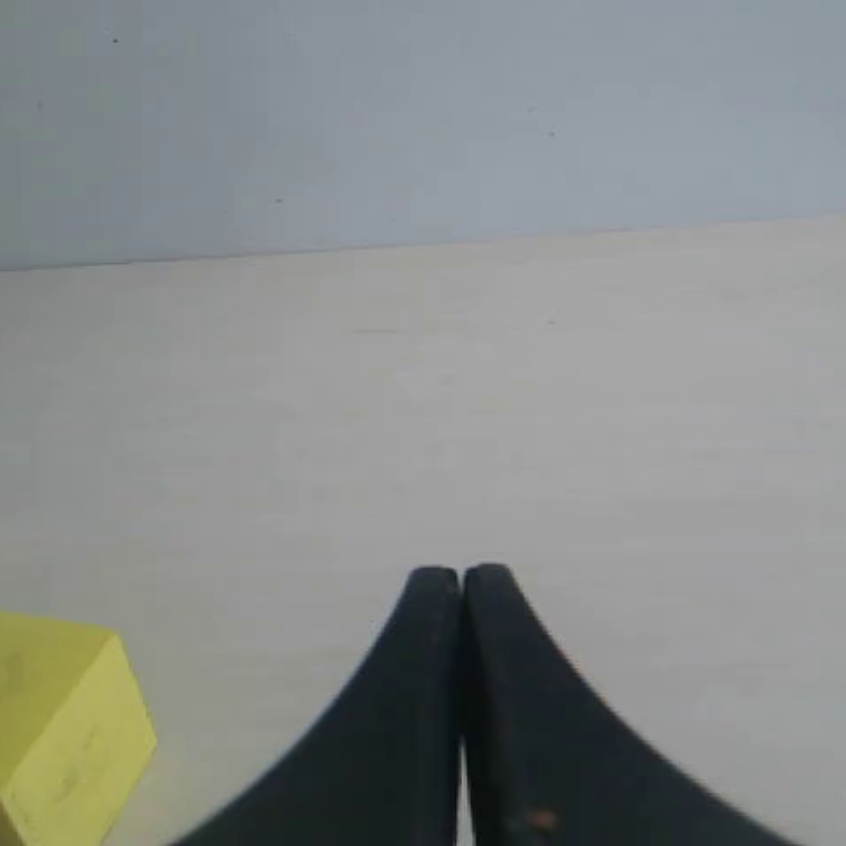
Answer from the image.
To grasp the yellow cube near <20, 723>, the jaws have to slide left.
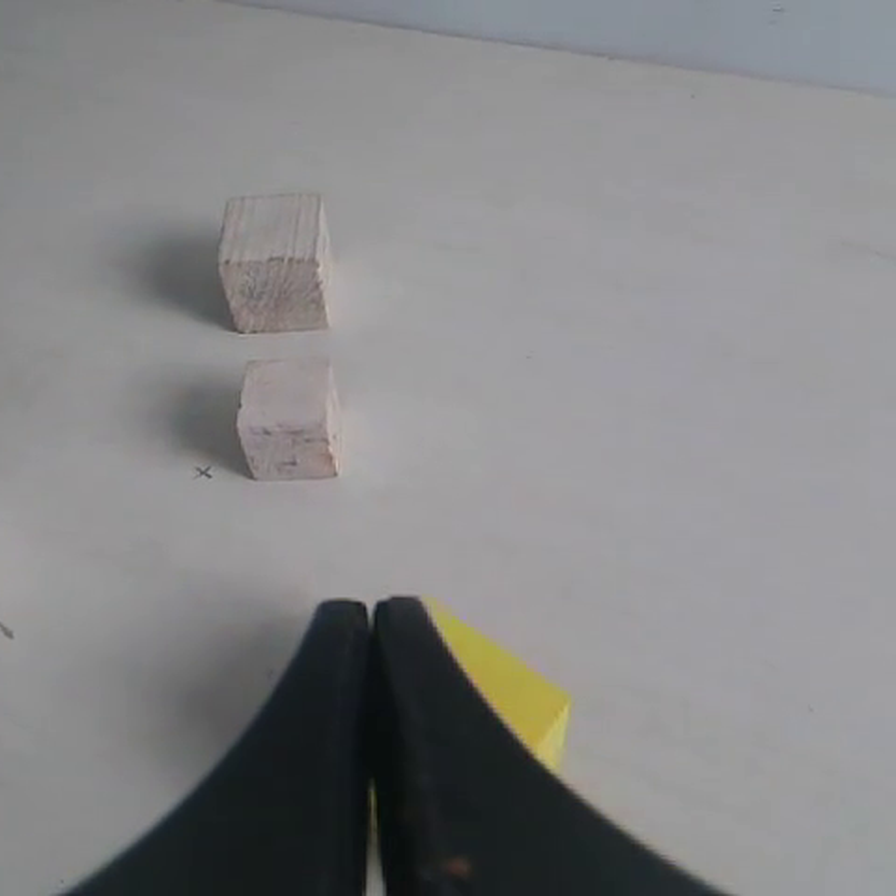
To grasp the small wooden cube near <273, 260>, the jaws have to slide left.
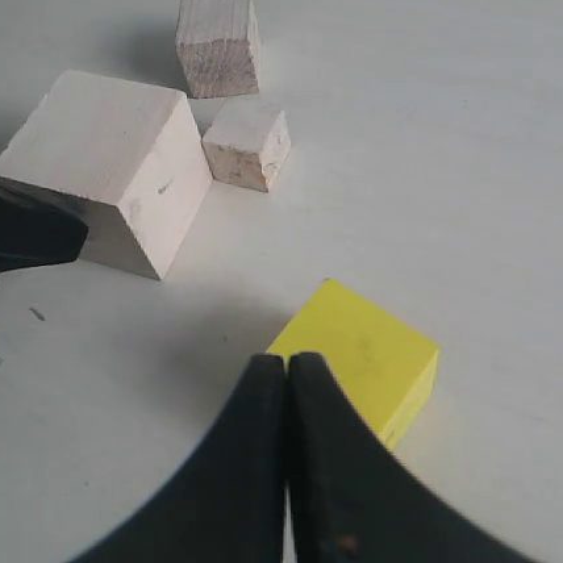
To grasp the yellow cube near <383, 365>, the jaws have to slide right.
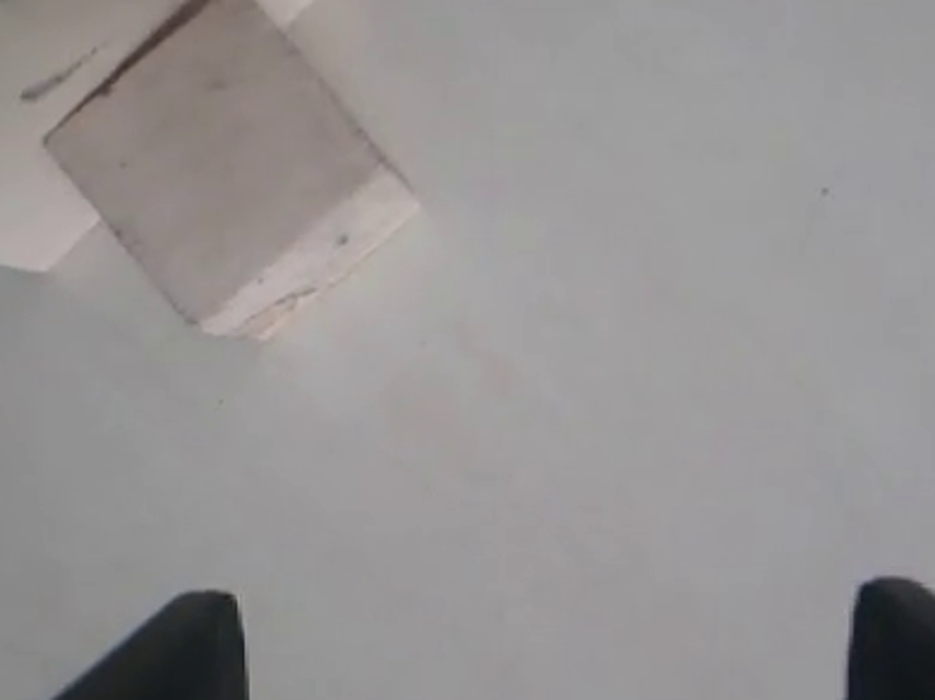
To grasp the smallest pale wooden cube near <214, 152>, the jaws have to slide left.
